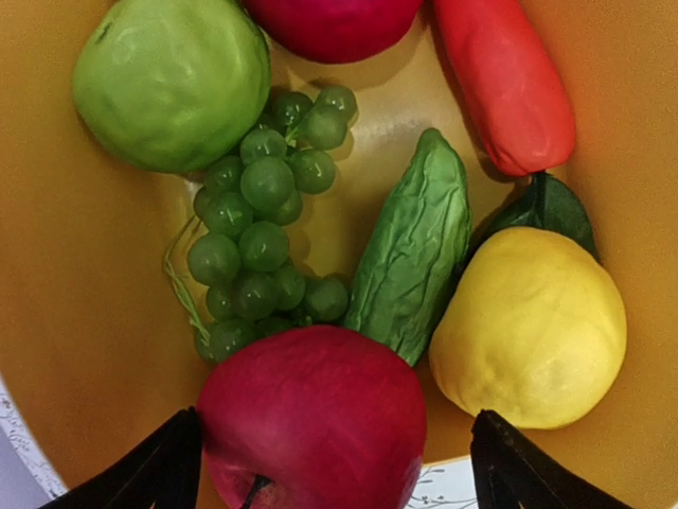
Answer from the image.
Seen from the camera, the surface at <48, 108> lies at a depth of 97 millimetres.
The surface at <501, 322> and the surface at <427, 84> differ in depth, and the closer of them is the surface at <501, 322>.
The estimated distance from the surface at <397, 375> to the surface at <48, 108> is 152 millimetres.
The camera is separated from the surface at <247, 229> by 127 millimetres.
